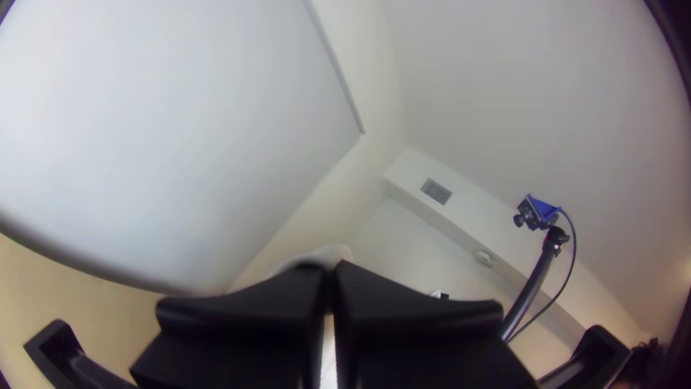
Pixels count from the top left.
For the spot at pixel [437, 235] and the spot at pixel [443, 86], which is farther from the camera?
The spot at pixel [437, 235].
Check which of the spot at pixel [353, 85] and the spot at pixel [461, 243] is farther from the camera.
The spot at pixel [461, 243].
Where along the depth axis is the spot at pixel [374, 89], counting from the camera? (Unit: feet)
4.2 feet.
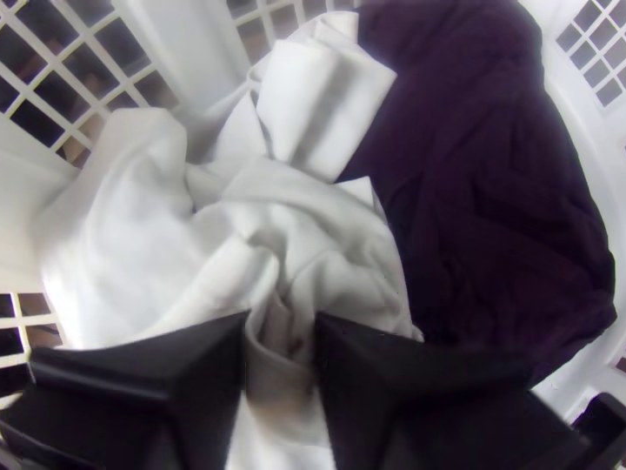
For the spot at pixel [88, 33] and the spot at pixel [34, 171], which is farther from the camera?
The spot at pixel [34, 171].
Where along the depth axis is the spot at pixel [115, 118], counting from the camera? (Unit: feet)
0.4 feet.
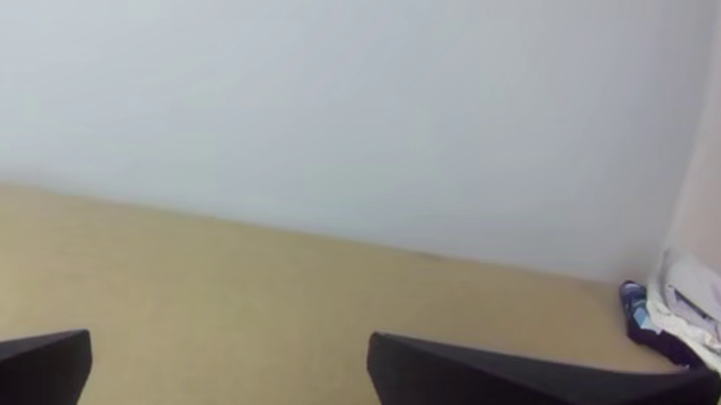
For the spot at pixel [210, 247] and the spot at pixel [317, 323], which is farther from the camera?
The spot at pixel [210, 247].
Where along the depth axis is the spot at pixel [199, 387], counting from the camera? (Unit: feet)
0.9 feet.
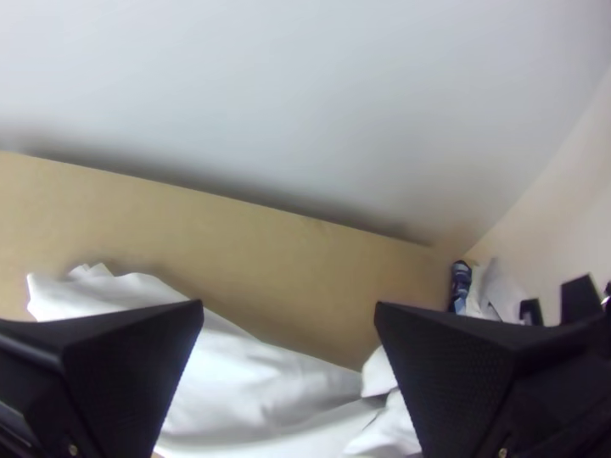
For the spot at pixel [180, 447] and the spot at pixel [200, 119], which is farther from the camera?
The spot at pixel [200, 119].
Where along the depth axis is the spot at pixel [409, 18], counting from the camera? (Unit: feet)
1.4 feet.
